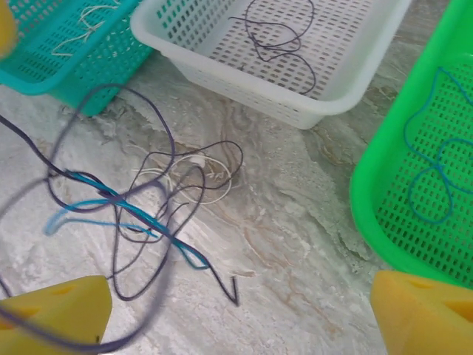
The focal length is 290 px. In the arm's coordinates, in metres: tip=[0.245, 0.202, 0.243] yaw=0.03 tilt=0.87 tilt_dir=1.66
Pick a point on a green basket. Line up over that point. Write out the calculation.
Green basket: at (423, 248)
Going straight down, the gripper lands at: (256, 301)
Error right in the image ≈ 0.179 m
Error up in the image ≈ 0.048 m
Image right, in the arm's axes = (cos(yaw), sin(yaw)) = (cos(0.03), sin(0.03)) = (1.000, 0.030)
Image up, in the arm's axes = (-sin(yaw), cos(yaw)) = (-0.030, 1.000)
Move = error right × image right + error up × image up = 0.179 × (1.000, 0.030) + 0.048 × (-0.030, 1.000) = (0.178, 0.053) m
Goal = tip + move = (0.245, 0.202) + (0.178, 0.053) = (0.423, 0.255) m
Length of the move = √(0.178² + 0.053²) = 0.186 m
Lined up to begin with (within 0.02 m)? 0.186 ≥ 0.02, so no
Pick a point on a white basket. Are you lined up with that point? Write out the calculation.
White basket: at (209, 46)
Going straight down, the gripper lands at: (256, 301)
Error right in the image ≈ -0.053 m
Error up in the image ≈ 0.344 m
Image right, in the arm's axes = (cos(yaw), sin(yaw)) = (cos(0.03), sin(0.03)) = (1.000, 0.030)
Image up, in the arm's axes = (-sin(yaw), cos(yaw)) = (-0.030, 1.000)
Move = error right × image right + error up × image up = -0.053 × (1.000, 0.030) + 0.344 × (-0.030, 1.000) = (-0.063, 0.342) m
Goal = tip + move = (0.245, 0.202) + (-0.063, 0.342) = (0.182, 0.544) m
Length of the move = √((-0.063)² + 0.342²) = 0.348 m
Lined up (within 0.02 m)? 0.348 ≥ 0.02, so no
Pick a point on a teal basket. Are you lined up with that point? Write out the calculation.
Teal basket: at (107, 58)
Going straight down, the gripper lands at: (256, 301)
Error right in the image ≈ -0.163 m
Error up in the image ≈ 0.266 m
Image right, in the arm's axes = (cos(yaw), sin(yaw)) = (cos(0.03), sin(0.03)) = (1.000, 0.030)
Image up, in the arm's axes = (-sin(yaw), cos(yaw)) = (-0.030, 1.000)
Move = error right × image right + error up × image up = -0.163 × (1.000, 0.030) + 0.266 × (-0.030, 1.000) = (-0.171, 0.261) m
Goal = tip + move = (0.245, 0.202) + (-0.171, 0.261) = (0.074, 0.463) m
Length of the move = √((-0.171)² + 0.261²) = 0.312 m
Lined up (within 0.02 m)? 0.312 ≥ 0.02, so no
